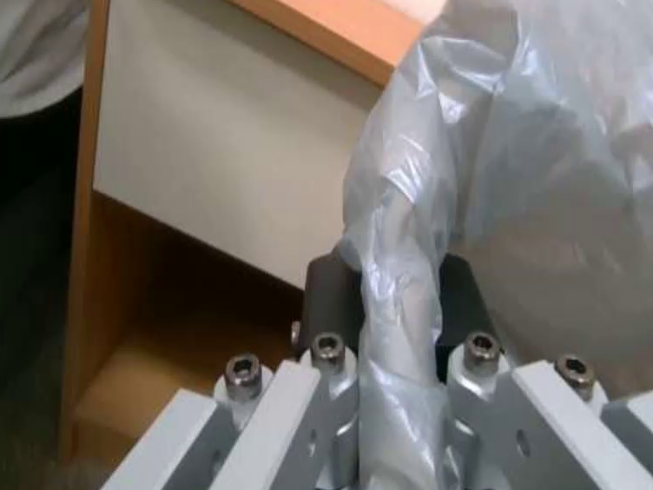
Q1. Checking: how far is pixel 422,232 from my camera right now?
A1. Around 0.110m.

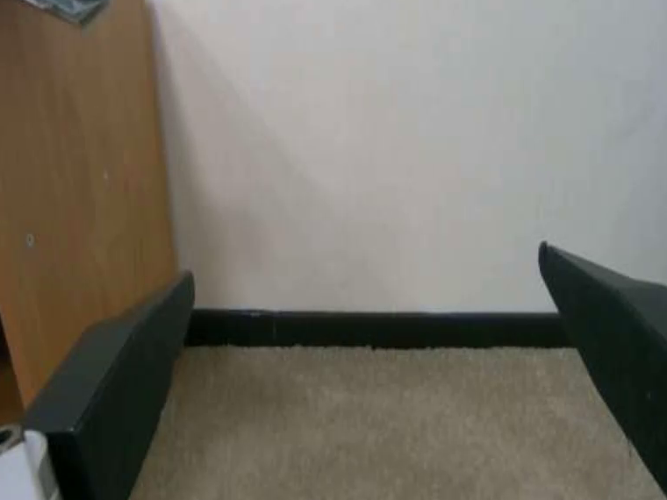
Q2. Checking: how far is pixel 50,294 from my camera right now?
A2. Around 0.378m.

